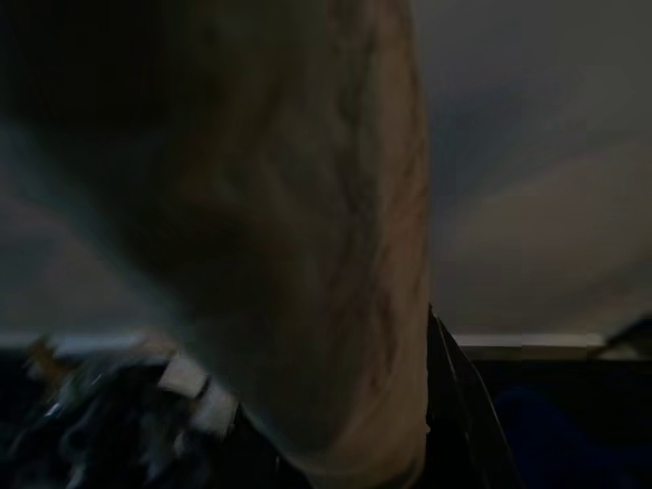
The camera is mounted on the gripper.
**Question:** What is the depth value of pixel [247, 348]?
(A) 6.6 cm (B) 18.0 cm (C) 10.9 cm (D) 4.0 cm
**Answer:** A

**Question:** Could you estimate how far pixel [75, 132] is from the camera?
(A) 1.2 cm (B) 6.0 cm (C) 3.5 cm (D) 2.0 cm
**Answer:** B

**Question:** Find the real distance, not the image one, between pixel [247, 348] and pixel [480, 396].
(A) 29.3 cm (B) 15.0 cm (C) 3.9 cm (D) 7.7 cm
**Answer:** C

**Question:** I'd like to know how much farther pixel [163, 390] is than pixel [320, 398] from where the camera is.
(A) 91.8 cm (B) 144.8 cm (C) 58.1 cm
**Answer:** C

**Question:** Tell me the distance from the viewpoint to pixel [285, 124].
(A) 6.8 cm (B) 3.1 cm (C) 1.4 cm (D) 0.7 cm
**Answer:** A

